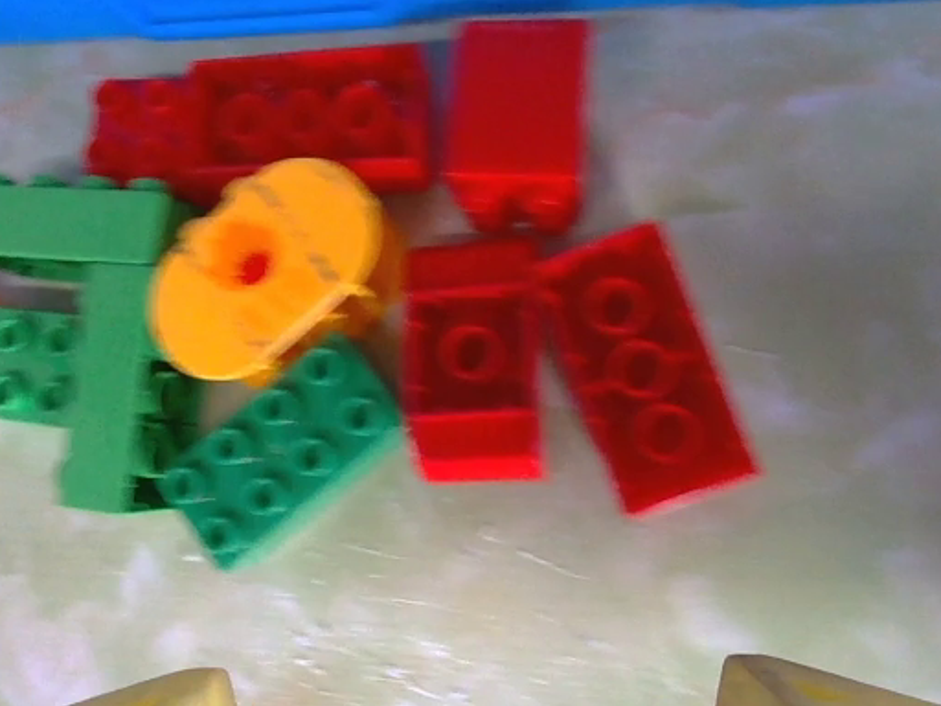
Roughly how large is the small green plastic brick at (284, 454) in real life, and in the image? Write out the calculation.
Physical size ≈ 6.2 cm
Edge pixels: (194, 529), (378, 378)
Size in pixels = √((378 − 194)² + (529 − 378)²) = 238 px
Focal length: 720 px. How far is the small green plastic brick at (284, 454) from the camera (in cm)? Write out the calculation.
Distance = focal length × physical size / size in pixels = 720 × 6.2 / 238 = 18.8 cm
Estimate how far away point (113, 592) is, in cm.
21.1
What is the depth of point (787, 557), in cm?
17.8
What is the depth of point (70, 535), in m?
0.215
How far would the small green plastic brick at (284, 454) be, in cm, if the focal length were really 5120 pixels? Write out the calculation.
Distance = focal length × physical size / size in pixels = 5120 × 6.2 / 238 = 133.4 cm
